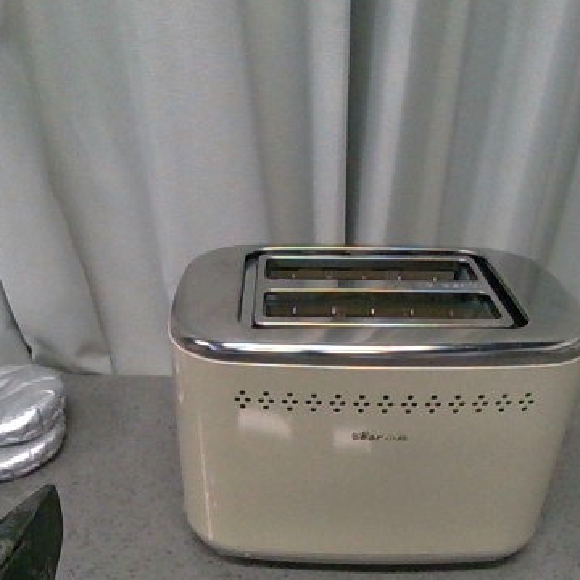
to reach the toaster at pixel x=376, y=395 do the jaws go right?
Yep
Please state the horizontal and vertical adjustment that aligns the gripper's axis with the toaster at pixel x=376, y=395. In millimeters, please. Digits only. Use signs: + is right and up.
55, -124
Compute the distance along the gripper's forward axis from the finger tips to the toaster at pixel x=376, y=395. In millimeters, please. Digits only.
219
